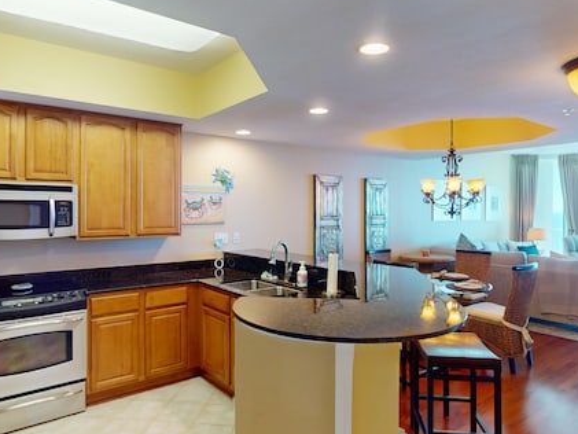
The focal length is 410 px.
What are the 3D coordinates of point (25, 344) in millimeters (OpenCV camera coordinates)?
(-1892, 910, 2924)

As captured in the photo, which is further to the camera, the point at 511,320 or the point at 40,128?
the point at 511,320

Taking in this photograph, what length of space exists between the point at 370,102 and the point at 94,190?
236 centimetres

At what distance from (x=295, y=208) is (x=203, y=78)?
2086 mm

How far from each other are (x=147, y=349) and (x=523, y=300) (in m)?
3.42

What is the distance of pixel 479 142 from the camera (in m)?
4.99

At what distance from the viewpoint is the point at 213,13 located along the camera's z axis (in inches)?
68.4

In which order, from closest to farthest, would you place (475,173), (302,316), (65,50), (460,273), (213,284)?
(302,316), (65,50), (213,284), (460,273), (475,173)

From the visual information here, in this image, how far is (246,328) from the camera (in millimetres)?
2129

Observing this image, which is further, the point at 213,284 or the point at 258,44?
the point at 213,284

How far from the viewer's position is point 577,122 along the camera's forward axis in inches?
148

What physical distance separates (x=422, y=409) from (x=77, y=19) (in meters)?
3.76

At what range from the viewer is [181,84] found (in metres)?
3.54

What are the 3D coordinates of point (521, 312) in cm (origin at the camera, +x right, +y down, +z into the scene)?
(216, 89, 380)

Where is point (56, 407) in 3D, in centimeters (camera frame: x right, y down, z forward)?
(-172, 141, 303)

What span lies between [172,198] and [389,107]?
6.92 ft

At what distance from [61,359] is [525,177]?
31.7 feet

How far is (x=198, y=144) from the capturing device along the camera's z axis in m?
4.24

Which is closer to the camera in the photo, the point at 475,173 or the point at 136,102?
the point at 136,102

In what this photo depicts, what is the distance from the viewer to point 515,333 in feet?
12.5

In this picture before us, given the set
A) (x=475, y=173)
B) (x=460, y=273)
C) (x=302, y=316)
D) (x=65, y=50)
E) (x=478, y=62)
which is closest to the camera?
(x=302, y=316)

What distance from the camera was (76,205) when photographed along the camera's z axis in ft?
10.6

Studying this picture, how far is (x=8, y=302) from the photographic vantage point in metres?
2.99
